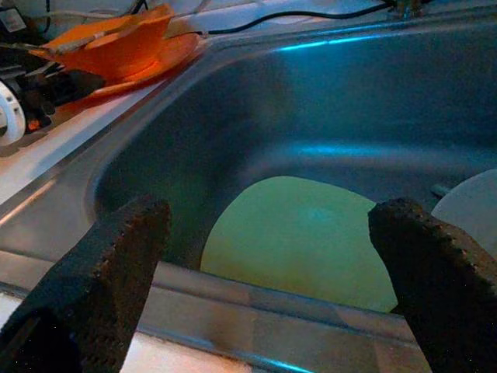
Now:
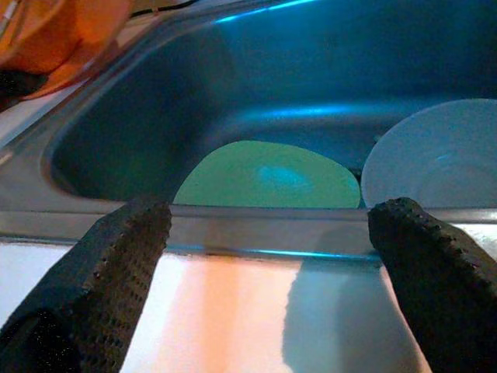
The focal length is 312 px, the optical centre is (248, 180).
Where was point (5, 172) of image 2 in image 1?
[50, 196]
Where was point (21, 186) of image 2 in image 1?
[66, 216]
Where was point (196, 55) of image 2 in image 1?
[247, 82]
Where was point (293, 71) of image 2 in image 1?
[347, 108]
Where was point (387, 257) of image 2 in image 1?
on the gripper
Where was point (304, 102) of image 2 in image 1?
[355, 140]
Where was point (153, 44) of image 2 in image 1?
[206, 68]
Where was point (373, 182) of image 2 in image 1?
hidden
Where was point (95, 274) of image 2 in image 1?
on the gripper
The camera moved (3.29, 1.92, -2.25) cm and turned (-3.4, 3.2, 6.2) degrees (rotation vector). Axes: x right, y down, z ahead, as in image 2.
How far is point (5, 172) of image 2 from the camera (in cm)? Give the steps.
Match in image 1: (50, 196)
Lens distortion: small
With the camera's turn undone = (50, 196) rotated by (3.4, -3.2, -6.2) degrees = (27, 201)
Shift in y = 201 − 172 = 29 px
Pixels from centre = 201 − 180 = 21 px
Depth = (focal length × move down − pixels from centre × move ahead) / shift = (312 × 1.92 − 21 × (-2.25)) / 29 = (599.04 − (-47.25)) / 29 = 646.29 / 29 = 22.3 cm
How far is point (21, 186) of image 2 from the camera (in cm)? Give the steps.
Match in image 1: (66, 216)
Lens distortion: small
With the camera's turn undone = (66, 216) rotated by (3.4, -3.2, -6.2) degrees = (47, 219)
Shift in y = 219 − 186 = 33 px
Pixels from centre = 219 − 180 = 39 px
Depth = (focal length × move down − pixels from centre × move ahead) / shift = (312 × 1.92 − 39 × (-2.25)) / 33 = (599.04 − (-87.75)) / 33 = 686.79 / 33 = 20.8 cm
